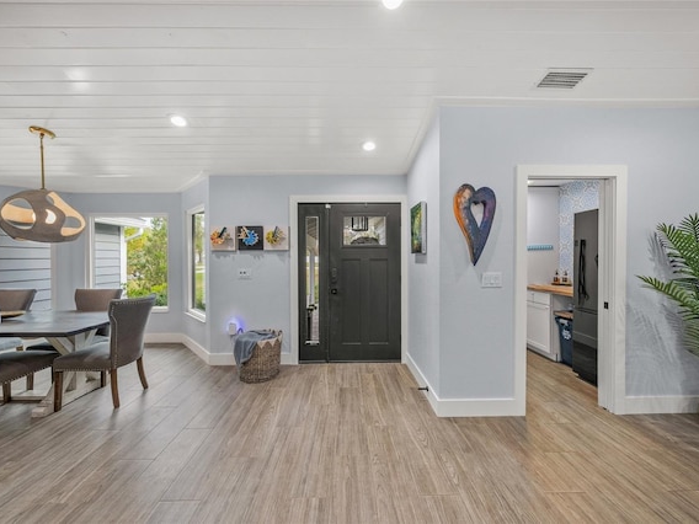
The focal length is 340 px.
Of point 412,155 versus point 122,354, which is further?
point 412,155

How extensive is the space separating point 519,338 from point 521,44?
6.78ft

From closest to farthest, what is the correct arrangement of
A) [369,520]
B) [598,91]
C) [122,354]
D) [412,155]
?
[369,520], [598,91], [122,354], [412,155]

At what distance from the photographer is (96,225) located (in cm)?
534

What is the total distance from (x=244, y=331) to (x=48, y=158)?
2.84 metres

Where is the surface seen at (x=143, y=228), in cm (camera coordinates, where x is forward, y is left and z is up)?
(540, 326, 54)

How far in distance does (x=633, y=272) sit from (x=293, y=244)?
3339 mm

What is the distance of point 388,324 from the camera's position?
4.32 meters

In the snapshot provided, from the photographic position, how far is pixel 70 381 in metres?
3.18

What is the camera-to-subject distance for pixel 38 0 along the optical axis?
5.91 ft

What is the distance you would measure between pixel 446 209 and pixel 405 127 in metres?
0.93

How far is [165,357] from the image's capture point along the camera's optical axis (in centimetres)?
452

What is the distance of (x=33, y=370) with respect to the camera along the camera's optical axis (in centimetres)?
287

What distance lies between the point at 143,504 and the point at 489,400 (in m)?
2.42

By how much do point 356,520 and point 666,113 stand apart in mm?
3745

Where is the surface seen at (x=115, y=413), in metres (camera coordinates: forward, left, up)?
(2.87, 1.97, -1.28)

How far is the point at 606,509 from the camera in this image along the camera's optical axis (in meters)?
1.75

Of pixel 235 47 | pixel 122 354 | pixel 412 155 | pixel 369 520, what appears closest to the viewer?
pixel 369 520

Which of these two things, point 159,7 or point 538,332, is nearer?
point 159,7

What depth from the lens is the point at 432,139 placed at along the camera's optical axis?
297 cm

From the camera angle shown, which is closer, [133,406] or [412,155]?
[133,406]

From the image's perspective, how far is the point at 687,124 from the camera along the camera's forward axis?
2817 millimetres

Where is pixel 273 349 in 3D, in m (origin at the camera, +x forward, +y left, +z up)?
(3.72, 0.82, -0.96)
